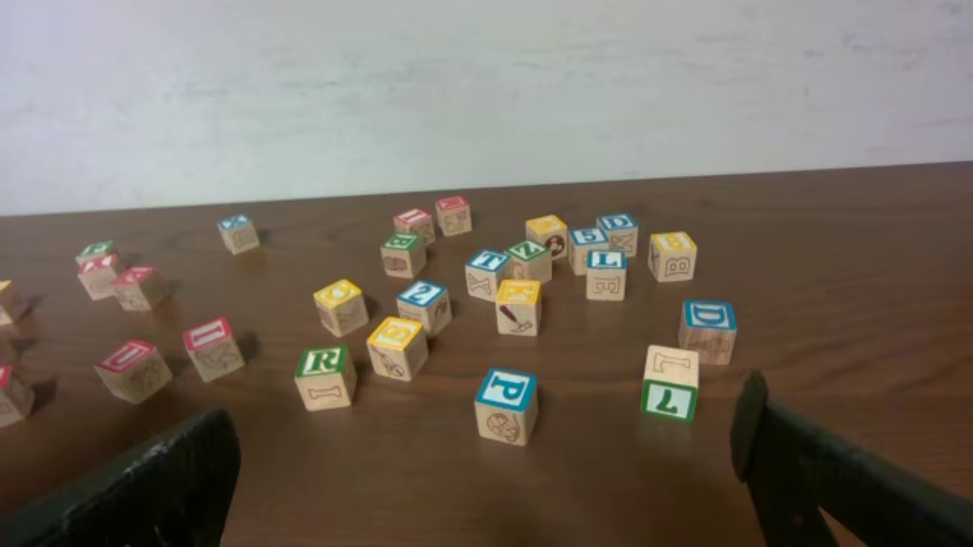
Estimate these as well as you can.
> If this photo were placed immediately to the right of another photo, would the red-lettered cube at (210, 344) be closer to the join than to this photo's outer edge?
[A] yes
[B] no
A
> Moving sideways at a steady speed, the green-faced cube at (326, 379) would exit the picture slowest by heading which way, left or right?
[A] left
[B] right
B
